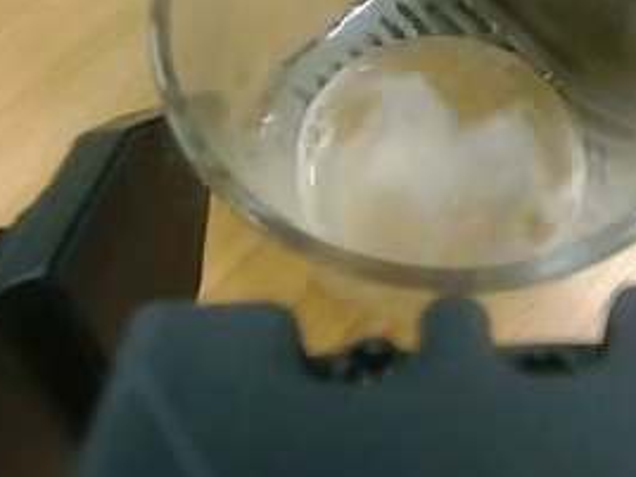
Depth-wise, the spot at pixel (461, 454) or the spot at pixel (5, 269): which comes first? The spot at pixel (461, 454)
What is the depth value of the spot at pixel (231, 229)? 7.5 in
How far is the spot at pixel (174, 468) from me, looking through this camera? 2.0 in
